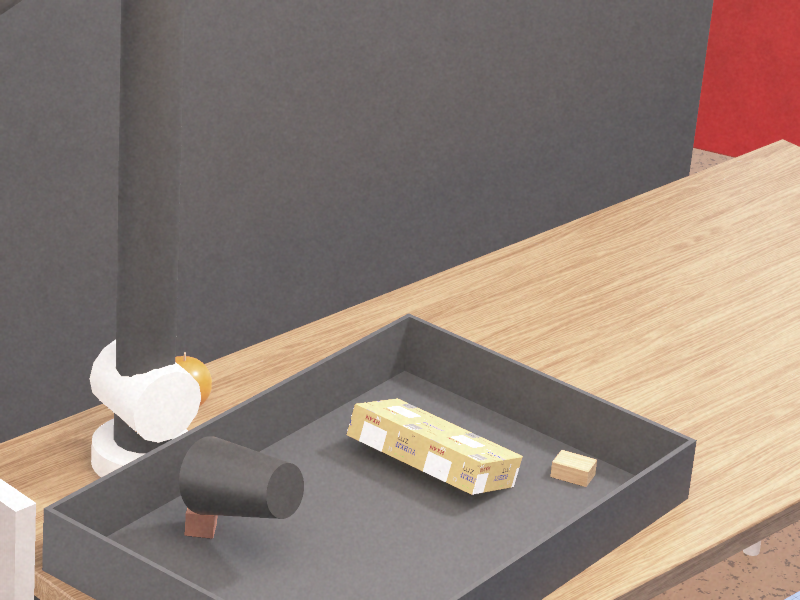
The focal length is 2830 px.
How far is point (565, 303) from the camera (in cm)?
350.2
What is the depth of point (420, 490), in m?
3.082
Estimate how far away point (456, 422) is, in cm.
321.8
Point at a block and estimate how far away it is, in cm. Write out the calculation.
Location: (573, 468)
Opposite edges: (552, 462), (594, 474)
Apparent span = √((594 − 552)² + (474 − 462)²) = 44 px
True span ≈ 4.8 cm
Distance = focal length × true span / apparent span = 2830 × 4.8 / 44 = 308.7 cm
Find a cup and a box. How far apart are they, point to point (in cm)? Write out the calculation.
Cup: pixel (238, 481), depth ≈ 287.1 cm
Box: pixel (434, 446), depth ≈ 305.9 cm
Gap across the image ≈ 20.3 cm
Depth gap = 305.9 − 287.1 = 18.8 cm
Total distance = √(gap across the image² + depth gap²) = √(20.3² + 18.8²) = 27.7 cm
